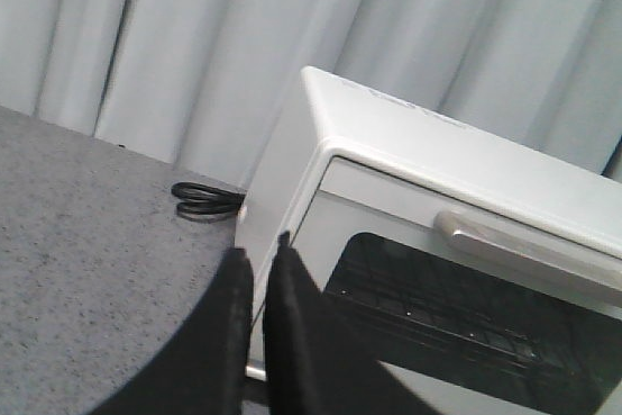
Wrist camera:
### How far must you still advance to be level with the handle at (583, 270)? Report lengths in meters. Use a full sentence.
The handle at (583, 270) lies ahead of the gripper tips, along the gripper axis, by 0.19 m.

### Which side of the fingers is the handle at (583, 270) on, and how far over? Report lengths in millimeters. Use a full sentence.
Lining my fingers up with the handle at (583, 270) takes a sideways move of 197 mm right.

